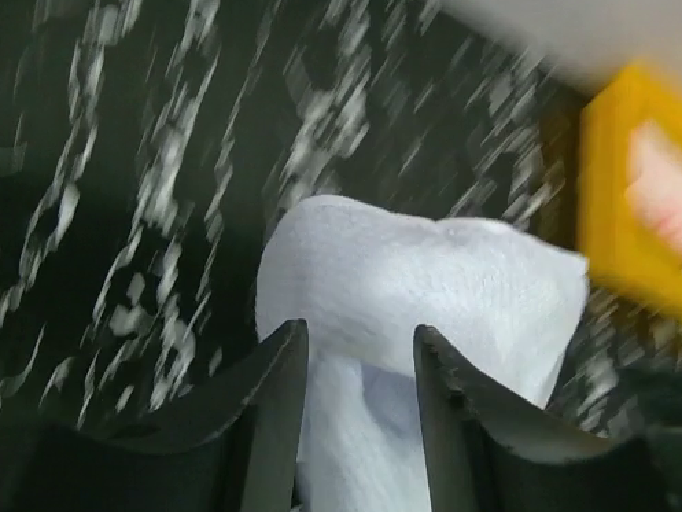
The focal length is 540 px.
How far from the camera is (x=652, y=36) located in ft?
1.81

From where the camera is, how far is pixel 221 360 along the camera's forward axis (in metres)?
0.36

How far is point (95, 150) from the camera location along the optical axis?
365 millimetres

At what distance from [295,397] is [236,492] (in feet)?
0.19

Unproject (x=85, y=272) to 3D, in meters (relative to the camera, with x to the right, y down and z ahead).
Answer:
(-0.160, 0.011, 0.342)

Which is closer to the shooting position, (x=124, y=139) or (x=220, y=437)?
(x=220, y=437)

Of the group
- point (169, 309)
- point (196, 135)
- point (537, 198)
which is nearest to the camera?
point (169, 309)

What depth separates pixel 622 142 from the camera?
0.55 metres

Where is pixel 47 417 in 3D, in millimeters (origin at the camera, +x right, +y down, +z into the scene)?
(-170, 94, 313)

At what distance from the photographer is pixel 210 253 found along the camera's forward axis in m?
0.38

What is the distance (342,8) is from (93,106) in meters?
0.24

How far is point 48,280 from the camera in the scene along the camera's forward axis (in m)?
0.33

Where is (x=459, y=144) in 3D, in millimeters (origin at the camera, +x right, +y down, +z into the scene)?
(115, -108, 520)

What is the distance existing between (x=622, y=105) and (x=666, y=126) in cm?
11.4

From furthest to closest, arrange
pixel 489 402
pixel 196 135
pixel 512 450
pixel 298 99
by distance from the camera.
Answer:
1. pixel 298 99
2. pixel 196 135
3. pixel 489 402
4. pixel 512 450

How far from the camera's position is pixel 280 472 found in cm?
10.7

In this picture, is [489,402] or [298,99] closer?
[489,402]

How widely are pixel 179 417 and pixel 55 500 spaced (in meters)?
0.05

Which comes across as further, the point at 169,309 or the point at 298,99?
the point at 298,99

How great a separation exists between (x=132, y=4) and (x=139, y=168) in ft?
0.42

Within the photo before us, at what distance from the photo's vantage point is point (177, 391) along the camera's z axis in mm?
348

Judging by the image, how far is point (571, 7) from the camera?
53.8 cm

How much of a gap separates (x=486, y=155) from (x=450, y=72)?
0.303 ft
